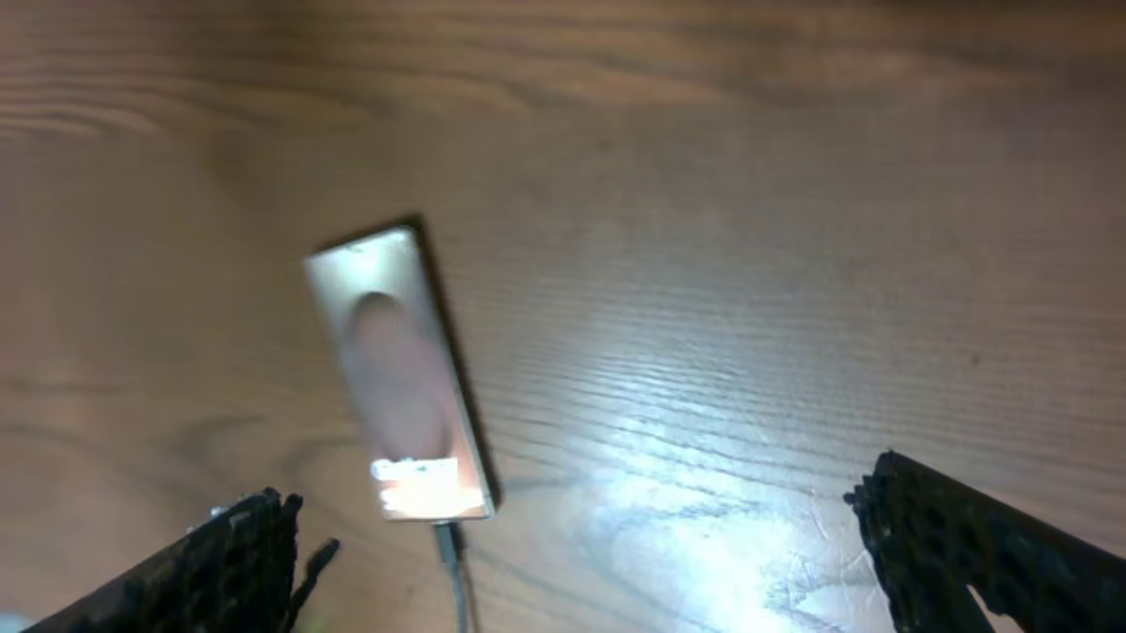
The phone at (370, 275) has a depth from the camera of 30.3cm.
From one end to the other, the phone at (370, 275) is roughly 16.2cm.
